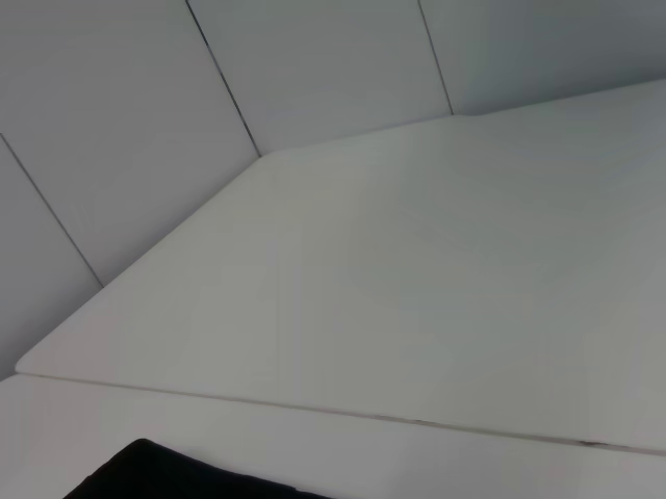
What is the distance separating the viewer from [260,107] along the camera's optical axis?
1049mm

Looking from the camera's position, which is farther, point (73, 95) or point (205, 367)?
point (73, 95)

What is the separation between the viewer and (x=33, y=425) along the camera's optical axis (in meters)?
0.632

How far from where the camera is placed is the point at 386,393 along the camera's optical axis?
463mm

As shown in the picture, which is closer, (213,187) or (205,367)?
(205,367)

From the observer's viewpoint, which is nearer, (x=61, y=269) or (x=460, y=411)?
(x=460, y=411)

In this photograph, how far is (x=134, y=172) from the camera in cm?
95.0

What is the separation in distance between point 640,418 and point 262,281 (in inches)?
17.13

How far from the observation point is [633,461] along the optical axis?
0.340m

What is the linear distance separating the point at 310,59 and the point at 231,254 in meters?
0.331

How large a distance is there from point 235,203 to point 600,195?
1.848 ft

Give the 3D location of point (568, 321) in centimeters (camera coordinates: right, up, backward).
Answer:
(16.4, -5.1, -45.3)

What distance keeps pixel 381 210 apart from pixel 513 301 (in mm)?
271

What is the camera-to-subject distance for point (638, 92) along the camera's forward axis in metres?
0.722

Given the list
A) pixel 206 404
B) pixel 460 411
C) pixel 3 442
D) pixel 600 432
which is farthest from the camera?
pixel 3 442

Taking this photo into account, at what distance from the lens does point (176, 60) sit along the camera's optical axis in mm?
987

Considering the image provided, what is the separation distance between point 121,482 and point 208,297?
0.272 m

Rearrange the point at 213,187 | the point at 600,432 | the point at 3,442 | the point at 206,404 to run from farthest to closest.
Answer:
the point at 213,187 → the point at 3,442 → the point at 206,404 → the point at 600,432

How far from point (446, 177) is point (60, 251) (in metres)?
0.533

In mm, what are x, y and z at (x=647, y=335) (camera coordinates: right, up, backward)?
(200, -55, -413)

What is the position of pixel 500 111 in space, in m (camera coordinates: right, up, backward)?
(0.213, 0.185, -0.838)

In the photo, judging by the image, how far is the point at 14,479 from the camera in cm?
56.2

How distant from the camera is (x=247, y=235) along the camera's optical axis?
0.846 meters
